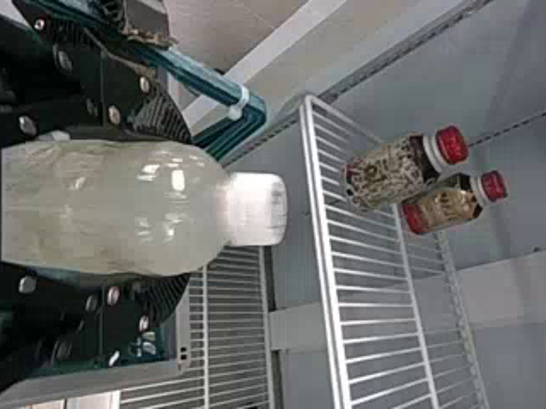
lens-to-pixel (x=441, y=23) distance:
35.7 centimeters.
camera proximity pixel (x=521, y=195) vs pixel (x=249, y=69):
Pixel (x=249, y=69).
farther object (pixel (x=437, y=91) | pixel (x=34, y=357)):
Pixel (x=437, y=91).
pixel (x=185, y=150) depth (from camera):
15.2 centimeters.
pixel (x=487, y=41) depth (from camera):
38.1 centimeters.
real distance pixel (x=441, y=23) to pixel (x=34, y=357):
41.0 centimeters.
